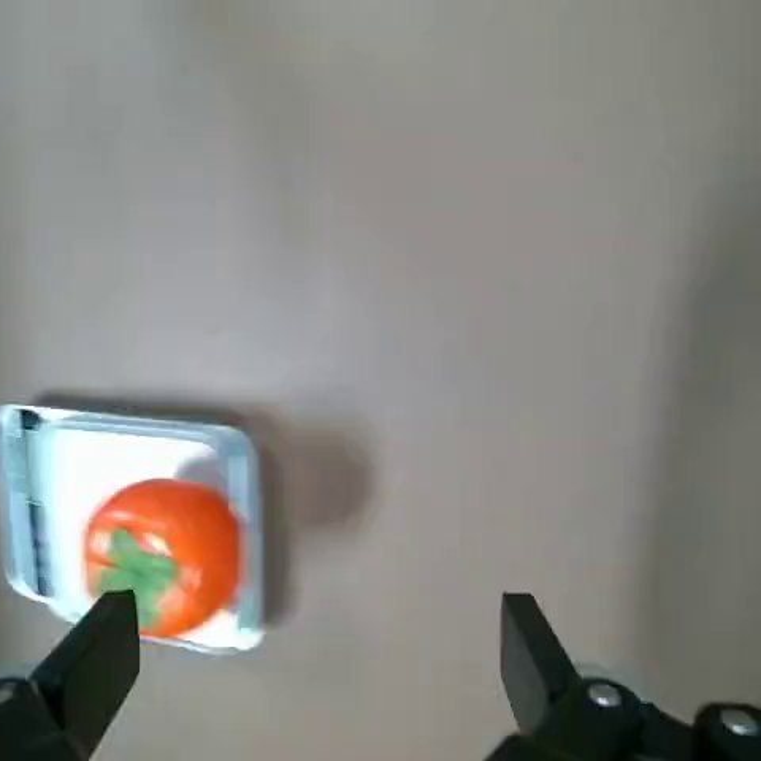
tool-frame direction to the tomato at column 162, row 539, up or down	down
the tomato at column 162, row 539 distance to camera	29.7 cm
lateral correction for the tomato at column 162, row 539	8.6 cm to the left
